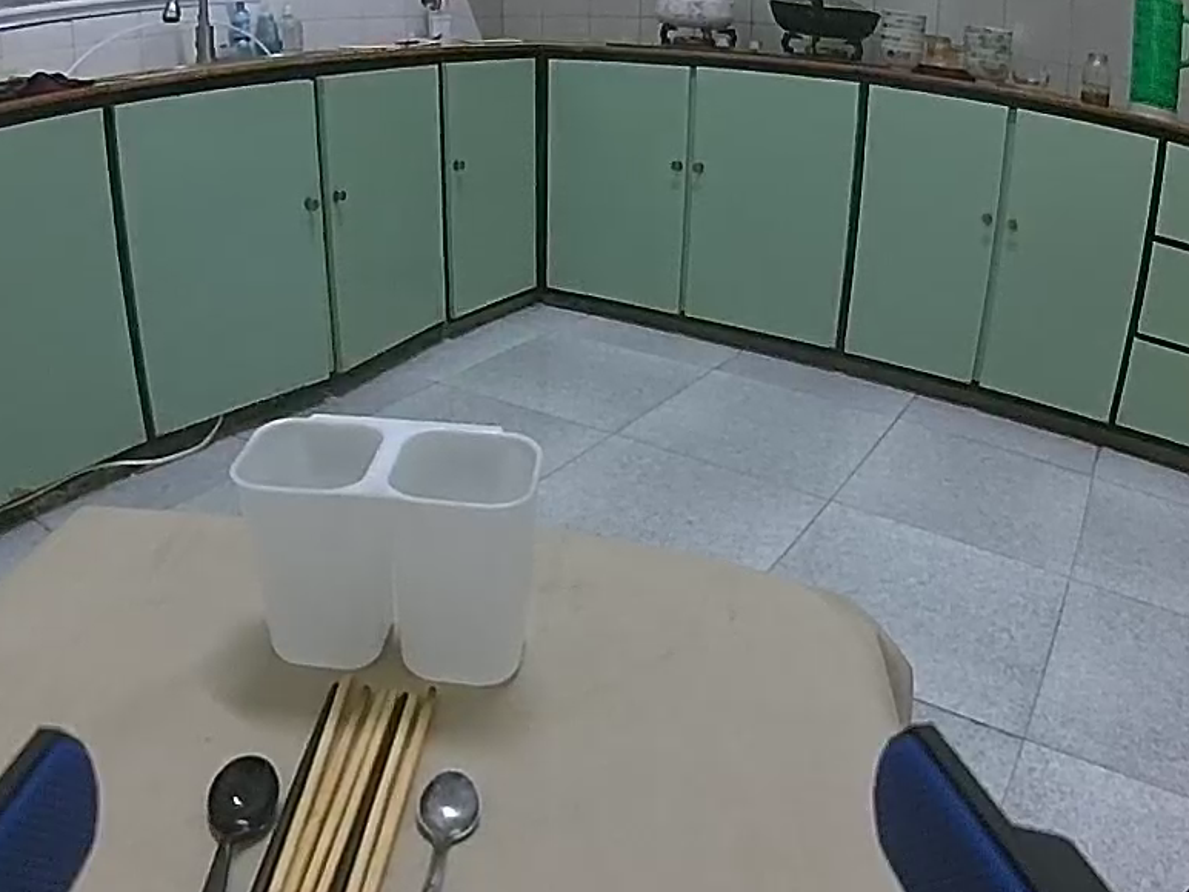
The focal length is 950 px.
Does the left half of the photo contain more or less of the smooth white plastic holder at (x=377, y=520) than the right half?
More
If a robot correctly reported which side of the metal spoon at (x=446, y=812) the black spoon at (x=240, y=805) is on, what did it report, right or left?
Left
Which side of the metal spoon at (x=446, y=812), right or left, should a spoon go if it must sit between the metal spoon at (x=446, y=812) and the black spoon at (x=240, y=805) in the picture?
Left
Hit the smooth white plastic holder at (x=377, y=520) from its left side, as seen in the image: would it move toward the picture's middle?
Yes
